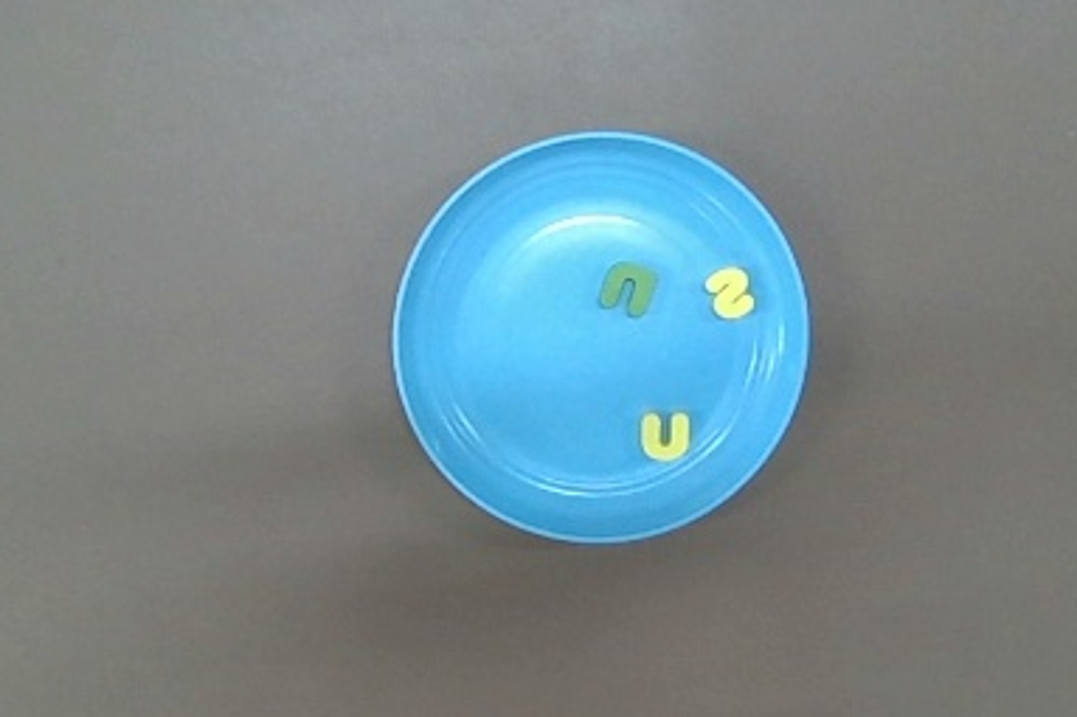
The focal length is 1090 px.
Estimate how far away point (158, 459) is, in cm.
54.9
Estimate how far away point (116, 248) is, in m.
0.529
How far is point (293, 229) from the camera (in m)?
0.529
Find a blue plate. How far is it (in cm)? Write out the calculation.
Position in the image: (600, 305)
Endpoints: (395, 337), (808, 337)
Apparent span = 808 - 395 = 413 px
Real span: about 19.7 cm
Depth = focal length * real span / apparent span = 1090 * 19.7 / 413 = 52.0 cm
